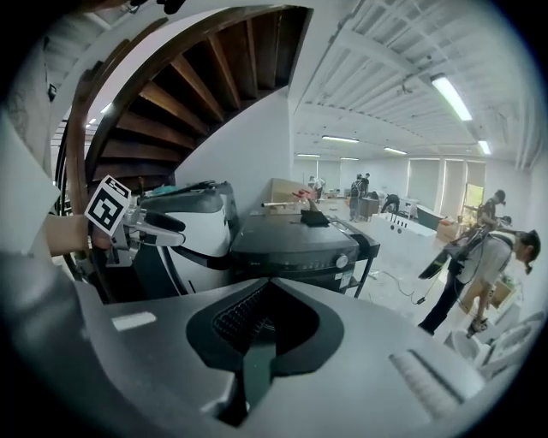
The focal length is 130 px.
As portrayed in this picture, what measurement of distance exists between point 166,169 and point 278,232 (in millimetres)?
1877

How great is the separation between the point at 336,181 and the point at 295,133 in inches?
122.28

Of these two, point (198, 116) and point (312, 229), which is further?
point (198, 116)

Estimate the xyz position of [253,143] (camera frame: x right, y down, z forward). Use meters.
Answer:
(-0.262, -0.981, 1.606)

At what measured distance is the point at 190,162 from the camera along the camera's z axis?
1.601 meters

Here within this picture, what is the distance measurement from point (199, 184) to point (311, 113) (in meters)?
2.397

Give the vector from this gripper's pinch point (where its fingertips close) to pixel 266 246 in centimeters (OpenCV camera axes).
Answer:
(-1.8, 8.0, 44.1)

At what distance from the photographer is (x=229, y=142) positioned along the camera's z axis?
1.567 metres

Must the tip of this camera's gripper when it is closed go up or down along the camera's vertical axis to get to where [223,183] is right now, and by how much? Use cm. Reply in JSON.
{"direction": "up", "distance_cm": 42.2}

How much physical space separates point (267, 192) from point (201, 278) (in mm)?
1430

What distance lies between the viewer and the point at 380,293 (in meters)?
1.281

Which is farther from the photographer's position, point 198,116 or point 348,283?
point 198,116

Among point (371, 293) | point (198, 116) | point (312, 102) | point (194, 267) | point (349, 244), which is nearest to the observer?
point (349, 244)

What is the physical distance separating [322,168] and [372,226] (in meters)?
3.470

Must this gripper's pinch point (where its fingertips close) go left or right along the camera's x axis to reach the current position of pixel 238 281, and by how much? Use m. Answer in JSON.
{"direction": "left", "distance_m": 0.149}

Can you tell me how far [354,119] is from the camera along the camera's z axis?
6.718 ft

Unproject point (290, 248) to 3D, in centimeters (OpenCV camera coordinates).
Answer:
(7.6, 13.7, 53.1)

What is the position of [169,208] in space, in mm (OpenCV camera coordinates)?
(-521, -38, 553)

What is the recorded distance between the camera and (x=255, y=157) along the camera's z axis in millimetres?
1680

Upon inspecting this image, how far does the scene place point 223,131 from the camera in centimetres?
149.9

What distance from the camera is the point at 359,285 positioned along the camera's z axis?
3.815ft

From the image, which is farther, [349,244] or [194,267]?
[194,267]

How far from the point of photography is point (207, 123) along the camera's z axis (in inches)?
53.77

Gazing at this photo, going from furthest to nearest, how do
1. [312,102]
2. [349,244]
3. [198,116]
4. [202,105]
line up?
[312,102], [198,116], [202,105], [349,244]

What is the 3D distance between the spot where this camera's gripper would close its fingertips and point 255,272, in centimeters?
46.9

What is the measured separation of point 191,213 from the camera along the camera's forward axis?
593 mm

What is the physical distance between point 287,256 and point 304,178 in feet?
18.177
